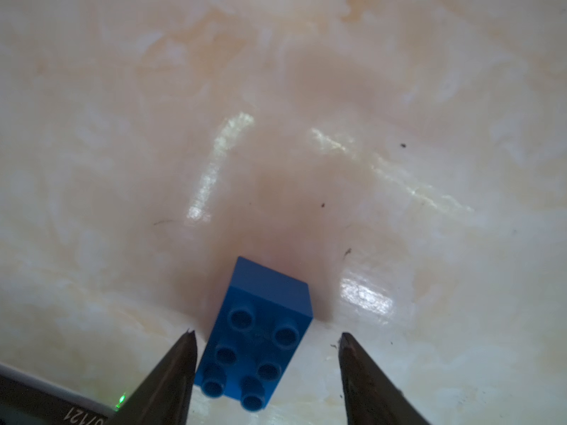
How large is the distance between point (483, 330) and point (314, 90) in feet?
0.392

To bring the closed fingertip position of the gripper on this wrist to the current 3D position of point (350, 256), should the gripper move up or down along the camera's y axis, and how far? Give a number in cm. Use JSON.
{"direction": "up", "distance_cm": 3.2}

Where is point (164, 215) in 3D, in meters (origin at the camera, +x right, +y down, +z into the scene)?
(-0.048, 0.001, 0.092)

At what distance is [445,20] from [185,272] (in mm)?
123

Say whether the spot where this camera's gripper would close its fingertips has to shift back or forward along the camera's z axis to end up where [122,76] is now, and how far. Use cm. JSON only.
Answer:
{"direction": "back", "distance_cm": 1.8}

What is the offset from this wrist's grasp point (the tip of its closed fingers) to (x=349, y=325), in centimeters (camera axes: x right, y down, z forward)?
(3.6, -0.2, 1.5)

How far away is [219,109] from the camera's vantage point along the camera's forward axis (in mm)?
81

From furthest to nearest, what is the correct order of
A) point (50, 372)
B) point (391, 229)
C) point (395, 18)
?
1. point (50, 372)
2. point (391, 229)
3. point (395, 18)

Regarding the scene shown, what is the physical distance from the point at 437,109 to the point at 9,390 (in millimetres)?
239

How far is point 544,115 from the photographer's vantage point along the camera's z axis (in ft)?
0.277

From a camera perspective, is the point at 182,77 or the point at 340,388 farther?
the point at 340,388

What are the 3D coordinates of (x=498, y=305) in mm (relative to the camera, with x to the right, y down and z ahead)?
(90, 37, 107)

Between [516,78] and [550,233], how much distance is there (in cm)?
5.7

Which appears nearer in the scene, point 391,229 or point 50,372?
point 391,229

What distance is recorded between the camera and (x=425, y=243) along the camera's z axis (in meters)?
0.098

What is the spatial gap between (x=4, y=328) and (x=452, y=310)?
0.210 metres

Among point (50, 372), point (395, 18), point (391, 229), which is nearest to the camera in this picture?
point (395, 18)

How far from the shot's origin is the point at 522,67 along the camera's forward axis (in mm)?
80

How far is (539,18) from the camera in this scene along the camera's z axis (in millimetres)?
76

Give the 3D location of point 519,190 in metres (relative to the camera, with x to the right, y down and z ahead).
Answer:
(0.085, -0.008, 0.092)

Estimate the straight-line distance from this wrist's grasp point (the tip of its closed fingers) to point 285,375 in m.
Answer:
0.036

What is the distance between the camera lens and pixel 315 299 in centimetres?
10.5

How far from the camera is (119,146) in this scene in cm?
8.4

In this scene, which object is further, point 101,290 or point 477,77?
point 101,290

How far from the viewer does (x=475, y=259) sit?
0.101 meters

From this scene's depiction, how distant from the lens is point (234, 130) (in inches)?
3.27

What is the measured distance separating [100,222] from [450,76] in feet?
0.450
